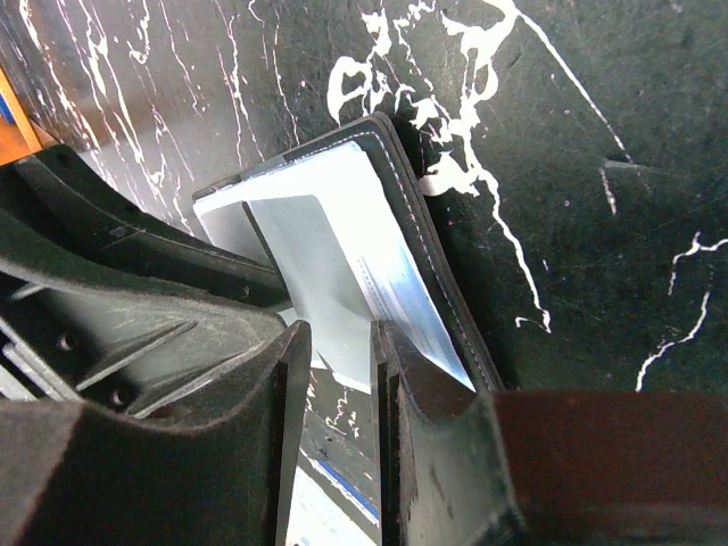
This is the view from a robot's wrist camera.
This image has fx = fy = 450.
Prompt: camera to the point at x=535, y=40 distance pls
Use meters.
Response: 0.082 m.

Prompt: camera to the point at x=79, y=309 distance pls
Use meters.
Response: 0.159 m.

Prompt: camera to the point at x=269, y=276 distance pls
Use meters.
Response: 0.193 m.

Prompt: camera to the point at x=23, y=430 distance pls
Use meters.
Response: 0.032 m.

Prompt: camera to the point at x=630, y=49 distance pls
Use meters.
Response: 0.073 m.

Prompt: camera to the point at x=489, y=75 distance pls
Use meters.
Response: 0.092 m.

